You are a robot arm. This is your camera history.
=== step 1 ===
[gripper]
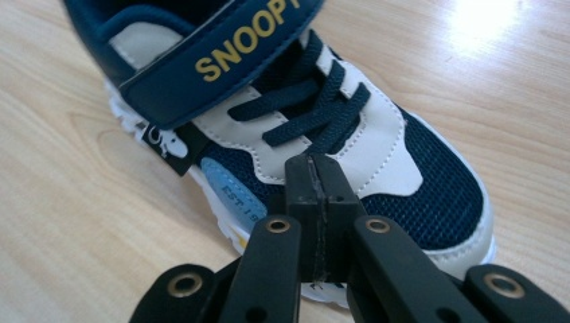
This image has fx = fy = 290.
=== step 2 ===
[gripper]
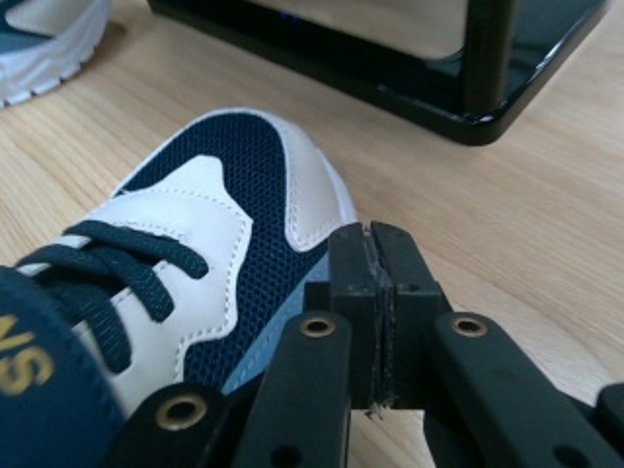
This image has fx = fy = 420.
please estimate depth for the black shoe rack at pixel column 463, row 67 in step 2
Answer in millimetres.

Looking through the camera, the black shoe rack at pixel column 463, row 67 in step 2 is about 160 mm away.

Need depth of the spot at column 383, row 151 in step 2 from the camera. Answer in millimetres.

The range from the camera to the spot at column 383, row 151 in step 2 is 188 mm.

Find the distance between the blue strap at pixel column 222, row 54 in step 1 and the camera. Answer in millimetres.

Looking through the camera, the blue strap at pixel column 222, row 54 in step 1 is about 108 mm away.

